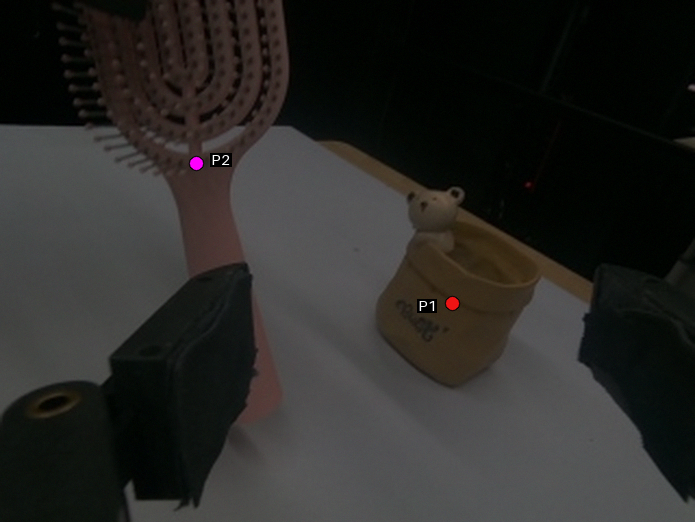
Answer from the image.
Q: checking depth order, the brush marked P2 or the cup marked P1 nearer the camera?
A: The brush.
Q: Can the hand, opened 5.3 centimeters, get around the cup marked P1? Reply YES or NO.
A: NO.
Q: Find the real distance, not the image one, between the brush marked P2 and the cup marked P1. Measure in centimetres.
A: ~15 centimeters.
